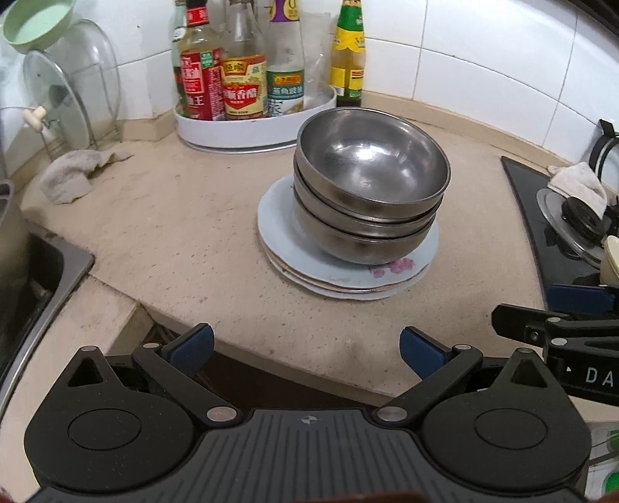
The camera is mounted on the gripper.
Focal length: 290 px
The camera sees the stacked plates at (294, 248) at a depth of 24.2 cm.
The depth offset of the counter at (174, 240) relative to the steel bowls at (370, 186) is 8.7 cm.
The distance of the steel bowls at (370, 186) from the counter at (174, 240) is about 21.5 cm.
The distance from the spot at (491, 176) to the stacked plates at (294, 248) is 40.3 cm.
Behind the spot at (376, 313), at a greater camera distance, sits the spot at (477, 209), by 10.8 cm.
Of the two, the spot at (491, 176) and the spot at (425, 113), the one nearest the camera is the spot at (491, 176).
